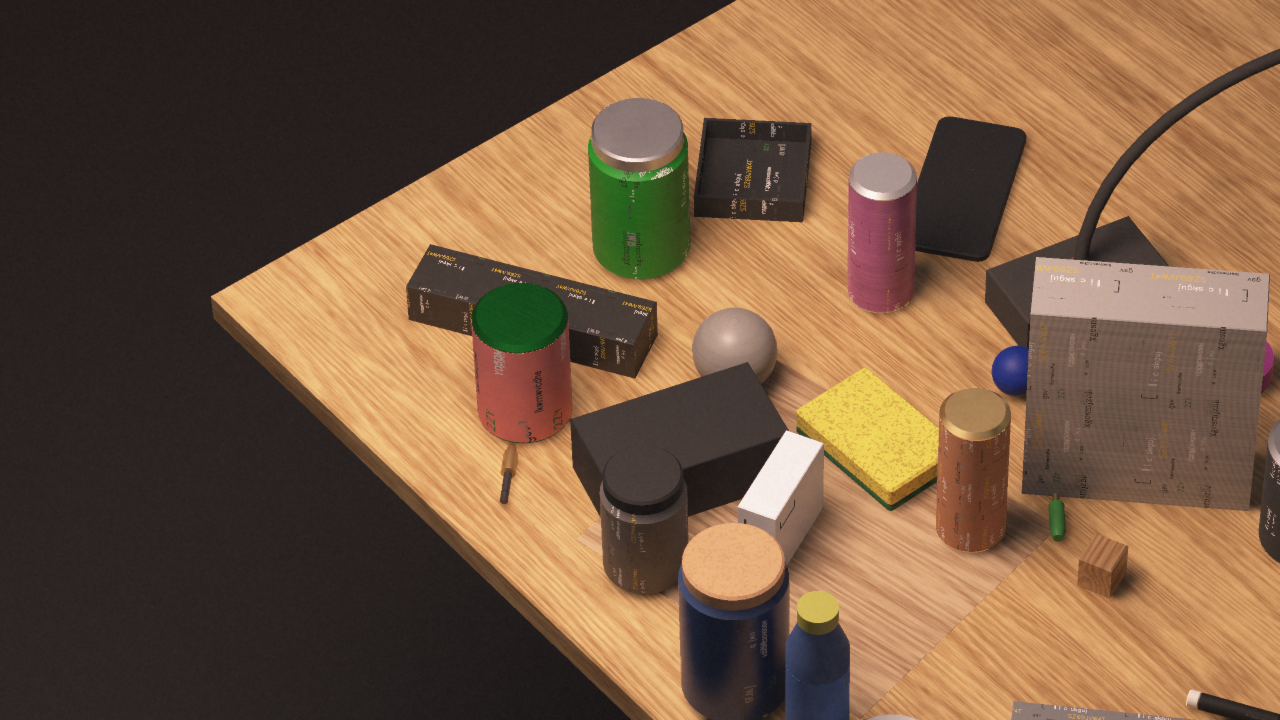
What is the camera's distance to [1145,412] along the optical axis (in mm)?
3559

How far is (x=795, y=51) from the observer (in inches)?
157.08

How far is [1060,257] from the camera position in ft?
12.333

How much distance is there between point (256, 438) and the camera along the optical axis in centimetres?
484.4

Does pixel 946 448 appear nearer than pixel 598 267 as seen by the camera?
Yes

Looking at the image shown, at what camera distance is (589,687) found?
460.8 cm

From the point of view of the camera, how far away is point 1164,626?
3548 millimetres

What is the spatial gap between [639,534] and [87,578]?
131.7cm

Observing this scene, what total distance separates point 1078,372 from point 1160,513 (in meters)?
0.156

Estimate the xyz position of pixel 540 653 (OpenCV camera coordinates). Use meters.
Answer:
(-0.097, 0.286, 4.639)

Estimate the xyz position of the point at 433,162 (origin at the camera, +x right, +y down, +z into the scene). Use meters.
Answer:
(-0.222, -0.212, 5.115)

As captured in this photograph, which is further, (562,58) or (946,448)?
(562,58)

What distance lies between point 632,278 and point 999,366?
1.030ft

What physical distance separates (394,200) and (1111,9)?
635 millimetres

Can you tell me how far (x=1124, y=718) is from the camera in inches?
136.12

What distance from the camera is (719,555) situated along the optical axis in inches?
134.56

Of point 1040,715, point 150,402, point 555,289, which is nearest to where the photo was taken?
point 1040,715
